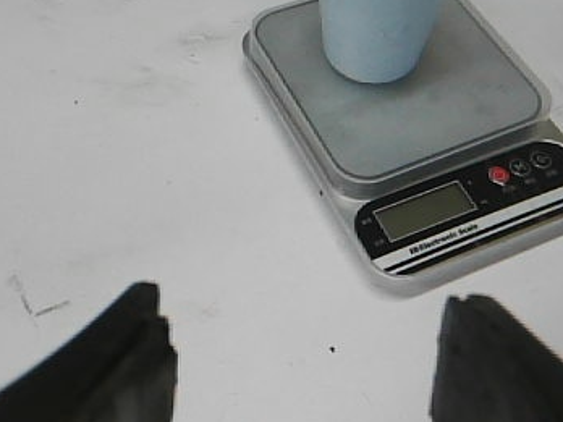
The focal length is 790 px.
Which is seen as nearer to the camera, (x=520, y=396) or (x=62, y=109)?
(x=520, y=396)

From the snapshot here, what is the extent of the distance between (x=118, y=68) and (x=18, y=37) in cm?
7.2

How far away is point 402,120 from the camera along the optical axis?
0.441 metres

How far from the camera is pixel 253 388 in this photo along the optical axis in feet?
1.281

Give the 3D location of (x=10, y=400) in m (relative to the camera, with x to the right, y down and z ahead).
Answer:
(-0.028, 0.020, 0.086)

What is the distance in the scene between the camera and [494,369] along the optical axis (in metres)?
0.099

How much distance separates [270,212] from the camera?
44.8cm

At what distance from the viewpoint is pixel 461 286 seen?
16.60 inches

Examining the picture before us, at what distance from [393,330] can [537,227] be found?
0.318 feet

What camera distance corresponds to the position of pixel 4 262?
429 mm

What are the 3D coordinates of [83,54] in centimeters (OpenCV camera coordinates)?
(-12.8, -10.2, 51.7)

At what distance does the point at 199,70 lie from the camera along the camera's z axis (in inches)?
20.09

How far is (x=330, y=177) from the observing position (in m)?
0.432

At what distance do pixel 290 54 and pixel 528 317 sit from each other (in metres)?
0.201

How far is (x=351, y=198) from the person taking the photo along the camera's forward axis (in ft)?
1.405

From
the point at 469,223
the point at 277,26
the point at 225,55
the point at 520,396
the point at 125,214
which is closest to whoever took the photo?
the point at 520,396

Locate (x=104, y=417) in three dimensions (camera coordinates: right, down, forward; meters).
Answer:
(-0.020, 0.023, 0.092)

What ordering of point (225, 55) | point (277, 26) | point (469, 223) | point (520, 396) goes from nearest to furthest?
point (520, 396) → point (469, 223) → point (277, 26) → point (225, 55)

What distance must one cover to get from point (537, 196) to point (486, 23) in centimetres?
12.5

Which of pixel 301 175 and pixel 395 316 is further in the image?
pixel 301 175

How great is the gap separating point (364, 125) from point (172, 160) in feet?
0.381

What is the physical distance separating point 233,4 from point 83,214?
0.629 ft
